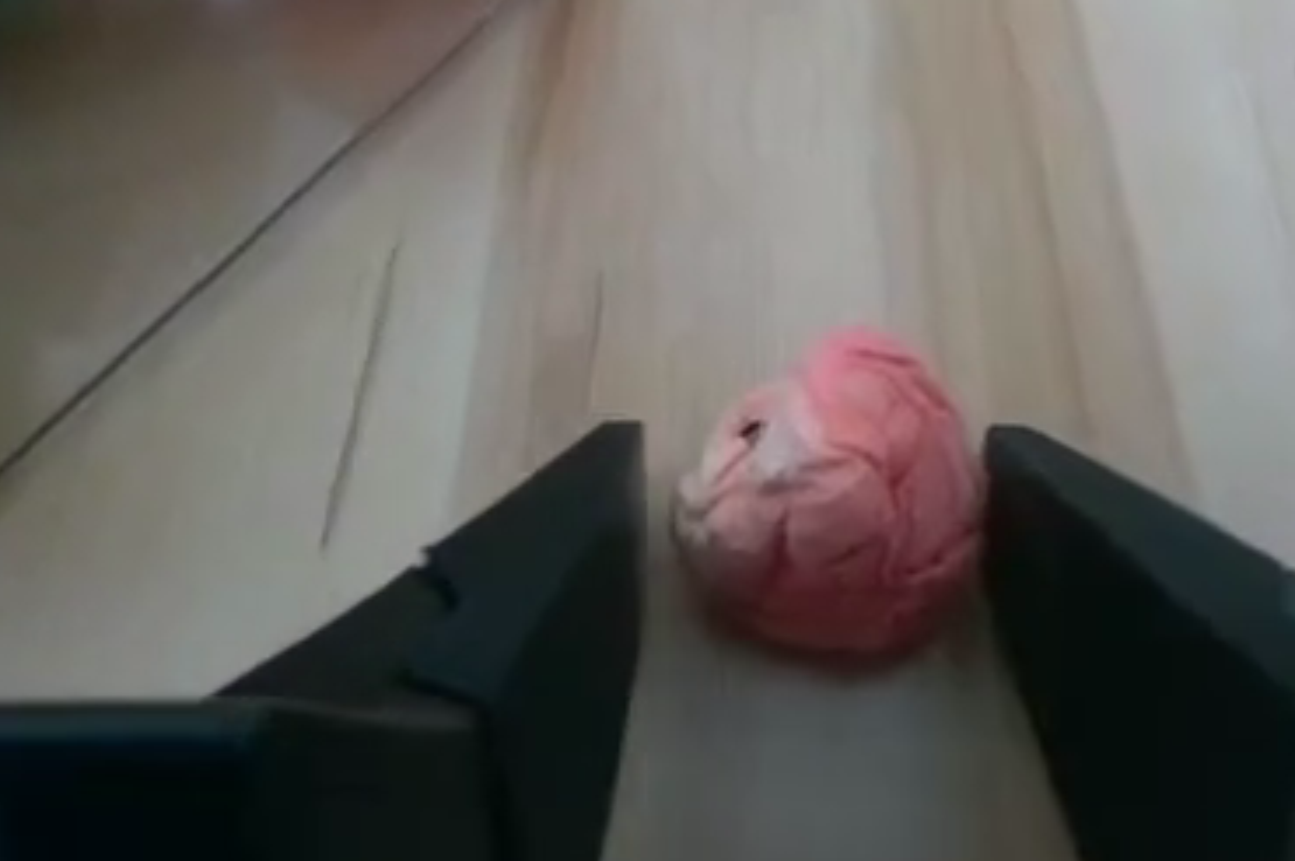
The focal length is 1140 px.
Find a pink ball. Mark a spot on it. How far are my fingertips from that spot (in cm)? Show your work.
Where the fingertips would meet: at (817, 472), depth ≈ 11.0 cm
Pink ball: at (831, 491), depth ≈ 9.5 cm
Forward = object depth - fingertip depth = 9.5 - 11.0 = -1.5 cm
Right of the fingertips ≈ 0.0 cm
Down from the fingertips ≈ -0.1 cm
Total distance = sqrt(forward^2 + right^2 + down^2) = sqrt((-1.5)^2 + 0.0^2 + (-0.1)^2) = 1.5 cm
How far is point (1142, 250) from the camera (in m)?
0.131
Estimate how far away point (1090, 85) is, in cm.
14.5
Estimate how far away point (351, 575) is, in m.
0.110
